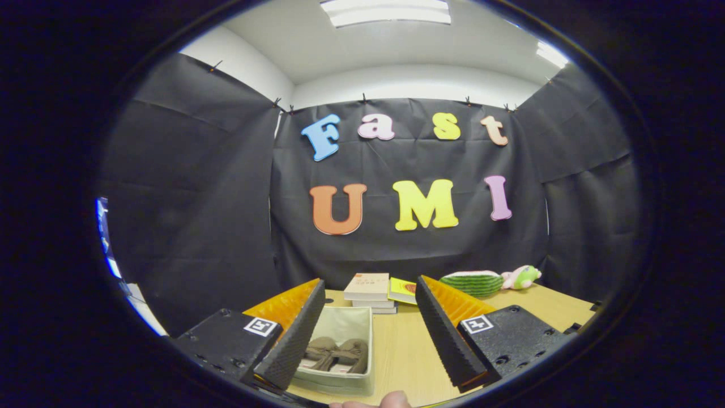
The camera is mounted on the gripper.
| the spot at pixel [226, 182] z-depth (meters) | 0.79 |
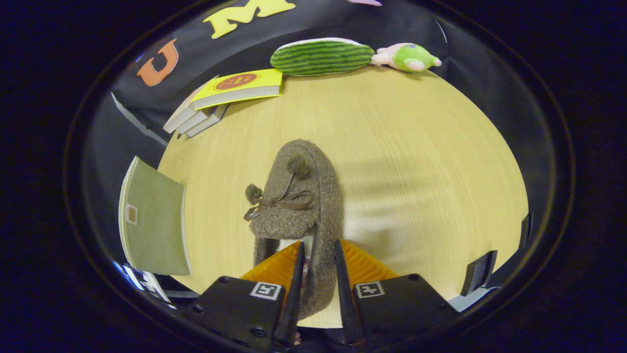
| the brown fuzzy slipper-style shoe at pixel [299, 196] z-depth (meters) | 0.17 |
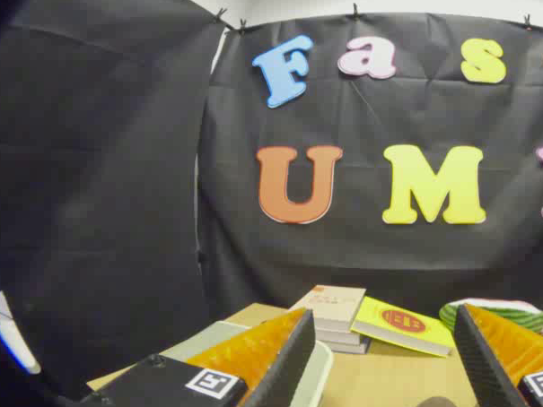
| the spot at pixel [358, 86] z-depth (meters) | 1.04 |
